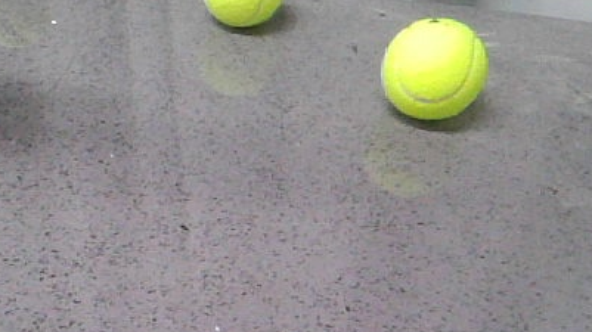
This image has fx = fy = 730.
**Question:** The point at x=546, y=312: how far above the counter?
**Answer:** 0.0 cm.

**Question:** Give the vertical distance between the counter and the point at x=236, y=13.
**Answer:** 1.8 cm.

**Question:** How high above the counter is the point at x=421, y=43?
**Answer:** 5.4 cm.

